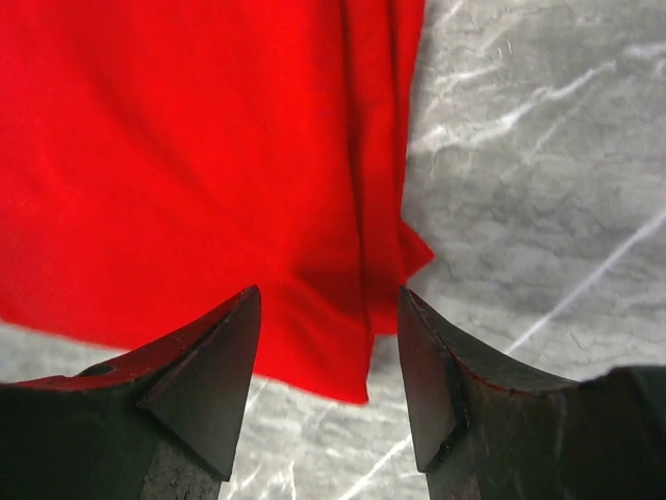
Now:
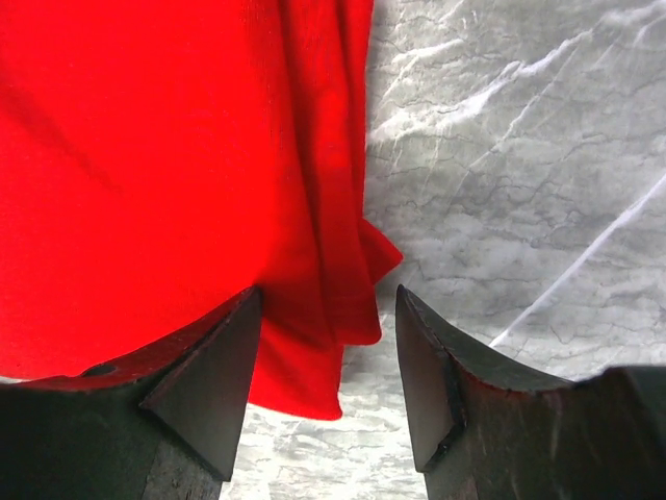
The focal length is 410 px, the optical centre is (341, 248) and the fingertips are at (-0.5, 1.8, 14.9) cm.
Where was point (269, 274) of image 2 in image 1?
[314, 267]
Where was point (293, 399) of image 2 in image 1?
[325, 386]
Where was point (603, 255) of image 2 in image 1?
[622, 267]
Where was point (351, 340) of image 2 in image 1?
[383, 331]
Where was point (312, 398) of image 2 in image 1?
[343, 385]
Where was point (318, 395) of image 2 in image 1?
[349, 383]
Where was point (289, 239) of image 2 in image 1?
[335, 236]
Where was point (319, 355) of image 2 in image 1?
[353, 344]
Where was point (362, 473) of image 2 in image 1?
[383, 465]
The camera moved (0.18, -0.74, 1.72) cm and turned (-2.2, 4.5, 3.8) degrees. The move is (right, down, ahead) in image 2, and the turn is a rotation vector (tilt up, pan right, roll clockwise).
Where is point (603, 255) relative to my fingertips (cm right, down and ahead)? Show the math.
Match in image 1: (622, 267)
Lens distortion: small
Corrected for the turn = (622, 267) rotated by (2.2, -4.5, -3.8) degrees = (577, 234)
Disparity in x = 577 - 603 = -26 px
Pixels from centre = 577 - 341 = 236 px
Depth = (focal length * move right - pixels from centre * move ahead) / disparity = (410 * 0.18 - 236 * 1.72) / (-26) = (73.8 - 405.92) / (-26) = -332.12 / (-26) = 12.8 cm
Right of the camera = (x - centre x) * depth / focal length = (603 - 341) * 12.8 / 410 = 8.2 cm
Down from the camera = (y - centre y) * depth / focal length = (255 - 248) * 12.8 / 410 = 0.2 cm
Offset = (right, down, depth) - fingertips = (8.2, 0.2, 12.8) - (-0.5, 1.8, 14.9) = (8.7, -1.6, -2.1) cm
If I closed now, would that point be between the fingertips? no
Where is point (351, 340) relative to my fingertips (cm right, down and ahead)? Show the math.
Match in image 1: (383, 331)
Lens distortion: small
Corrected for the turn = (383, 331) rotated by (2.2, -4.5, -3.8) degrees = (355, 312)
Disparity in y = 312 - 340 = -28 px
Pixels from centre = 312 - 248 = 64 px
Depth = (focal length * move down - pixels from centre * move ahead) / disparity = (410 * (-0.74) - 64 * 1.72) / (-28) = (-303.4 - 110.08) / (-28) = -413.48 / (-28) = 14.8 cm
Right of the camera = (x - centre x) * depth / focal length = (351 - 341) * 14.8 / 410 = 0.4 cm
Down from the camera = (y - centre y) * depth / focal length = (340 - 248) * 14.8 / 410 = 3.3 cm
Offset = (right, down, depth) - fingertips = (0.4, 3.3, 14.8) - (-0.5, 1.8, 14.9) = (0.9, 1.5, -0.1) cm
If I closed now, would that point be between the fingertips? yes
